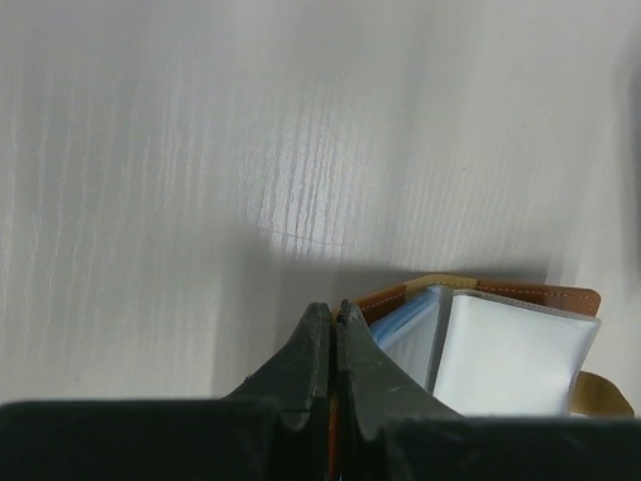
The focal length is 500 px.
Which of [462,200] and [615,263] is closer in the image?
[462,200]

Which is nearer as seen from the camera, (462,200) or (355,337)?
(355,337)

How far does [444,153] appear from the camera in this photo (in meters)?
0.188

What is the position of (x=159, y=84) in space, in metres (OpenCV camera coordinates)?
(-0.046, -0.045, 0.144)

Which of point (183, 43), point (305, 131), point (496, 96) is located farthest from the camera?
point (496, 96)

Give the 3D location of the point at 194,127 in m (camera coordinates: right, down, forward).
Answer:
(-0.038, -0.034, 0.150)

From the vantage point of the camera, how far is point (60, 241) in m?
0.144

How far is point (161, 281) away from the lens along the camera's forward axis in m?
0.159

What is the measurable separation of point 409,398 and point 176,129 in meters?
0.107

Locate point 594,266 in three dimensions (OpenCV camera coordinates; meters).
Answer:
(0.135, 0.013, 0.239)

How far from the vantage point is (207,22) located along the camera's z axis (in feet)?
0.474

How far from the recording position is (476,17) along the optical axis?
178 mm

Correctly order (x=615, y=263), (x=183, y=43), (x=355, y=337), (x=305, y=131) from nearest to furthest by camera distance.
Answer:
1. (x=355, y=337)
2. (x=183, y=43)
3. (x=305, y=131)
4. (x=615, y=263)

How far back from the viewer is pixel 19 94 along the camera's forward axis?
131 millimetres

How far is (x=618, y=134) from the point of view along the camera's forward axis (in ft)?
0.726

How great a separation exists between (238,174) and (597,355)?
21.8 centimetres

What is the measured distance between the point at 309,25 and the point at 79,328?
11.8 cm

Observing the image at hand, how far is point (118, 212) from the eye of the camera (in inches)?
5.84

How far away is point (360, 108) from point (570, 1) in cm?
10.0

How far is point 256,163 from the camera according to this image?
0.161 meters

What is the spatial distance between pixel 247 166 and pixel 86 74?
0.169 feet

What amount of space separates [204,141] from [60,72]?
4.2cm
